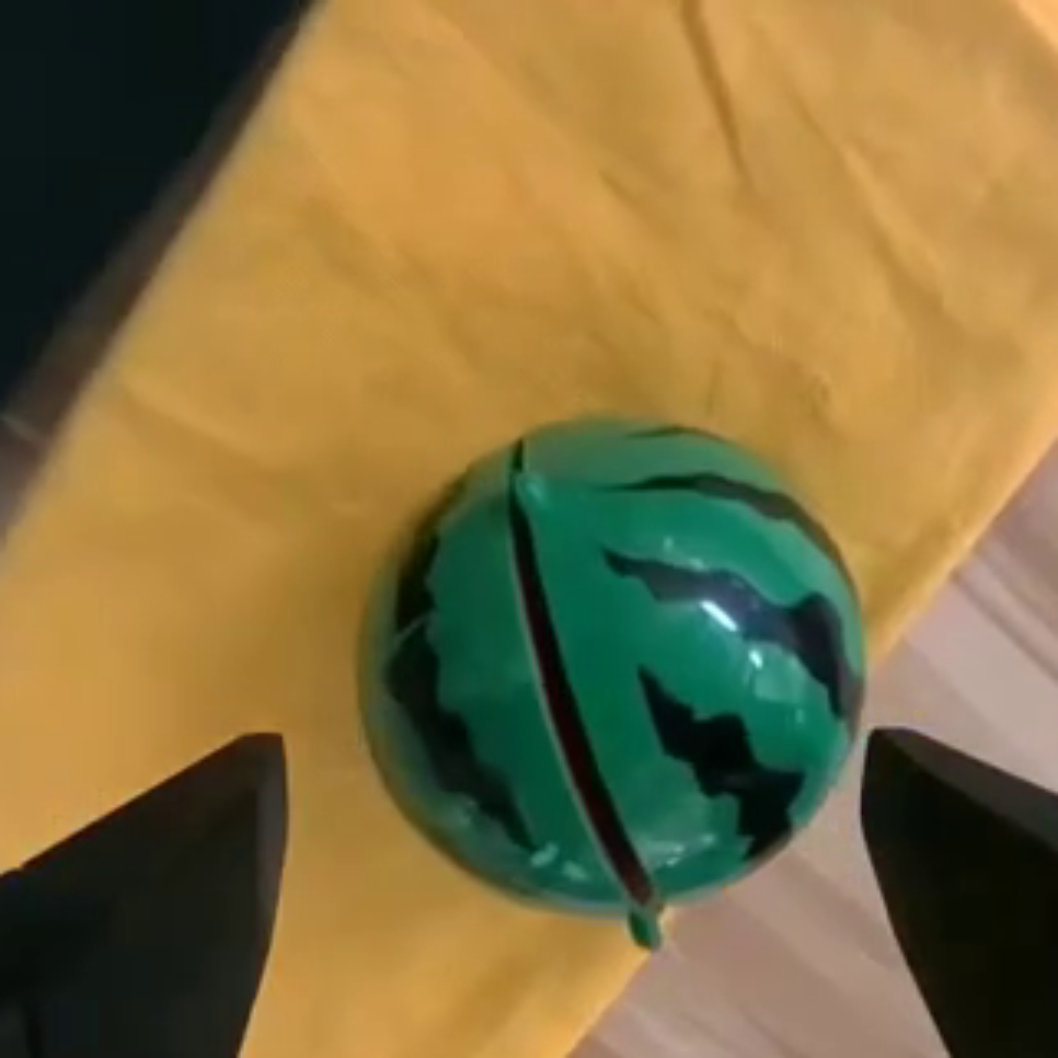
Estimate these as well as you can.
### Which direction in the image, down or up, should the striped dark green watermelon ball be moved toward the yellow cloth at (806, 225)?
up

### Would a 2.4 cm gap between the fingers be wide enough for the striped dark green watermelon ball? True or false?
false

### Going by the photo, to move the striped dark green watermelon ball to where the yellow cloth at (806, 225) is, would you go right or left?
right

